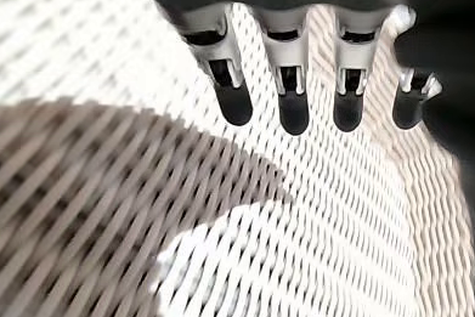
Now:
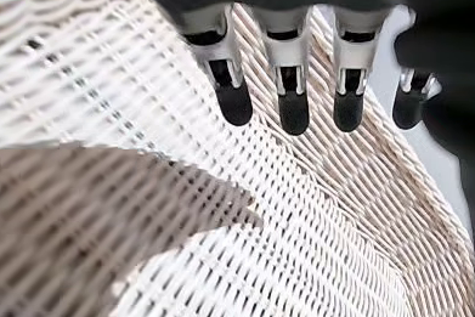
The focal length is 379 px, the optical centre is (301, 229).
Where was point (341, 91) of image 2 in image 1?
on the gripper
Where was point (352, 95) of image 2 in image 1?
on the gripper
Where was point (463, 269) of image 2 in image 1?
hidden
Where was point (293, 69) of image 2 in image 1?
on the gripper
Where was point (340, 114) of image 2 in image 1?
on the gripper
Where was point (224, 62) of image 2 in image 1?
on the gripper
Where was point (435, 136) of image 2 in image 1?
on the gripper
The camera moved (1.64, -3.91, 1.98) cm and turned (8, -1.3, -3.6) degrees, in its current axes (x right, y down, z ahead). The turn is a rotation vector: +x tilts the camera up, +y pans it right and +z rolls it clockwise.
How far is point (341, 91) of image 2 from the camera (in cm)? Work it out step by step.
Same point in image 1: it moves with the camera, so can't triangulate
Depth ≈ 14.7 cm
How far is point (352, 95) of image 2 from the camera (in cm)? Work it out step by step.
Same point in image 1: it moves with the camera, so can't triangulate
Depth ≈ 14.7 cm
